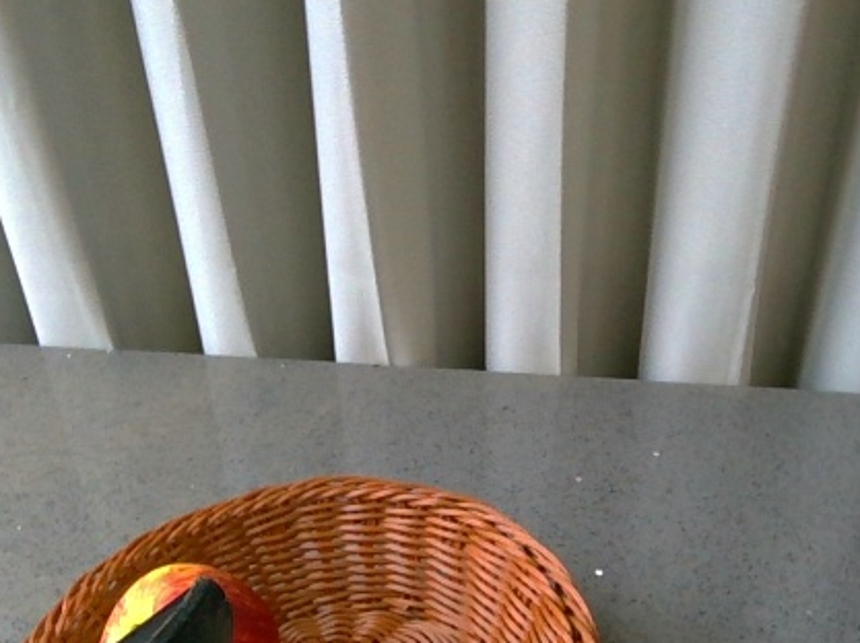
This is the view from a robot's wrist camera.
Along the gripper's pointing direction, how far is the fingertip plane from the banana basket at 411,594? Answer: About 24.8 cm.
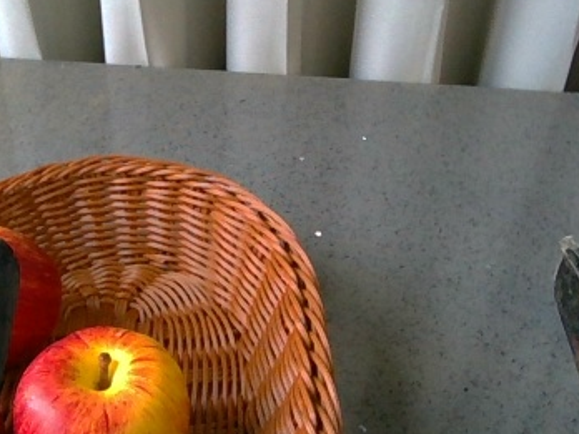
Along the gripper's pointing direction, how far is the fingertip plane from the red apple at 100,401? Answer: About 9.4 cm.
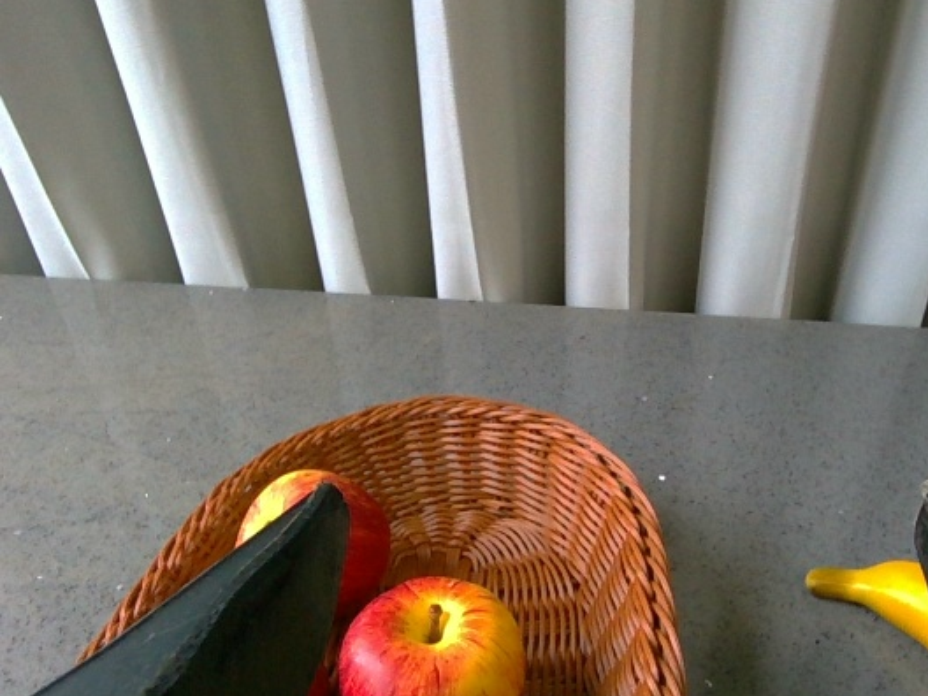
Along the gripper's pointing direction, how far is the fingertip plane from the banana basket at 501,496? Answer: About 24.9 cm.
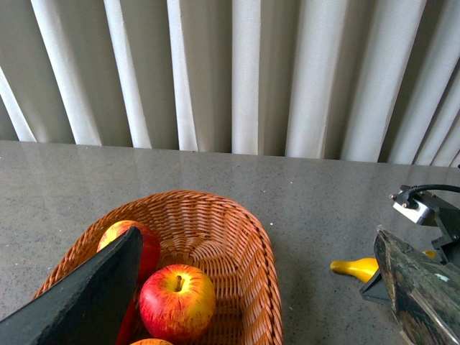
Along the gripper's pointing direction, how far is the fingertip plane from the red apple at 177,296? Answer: About 9.4 cm.
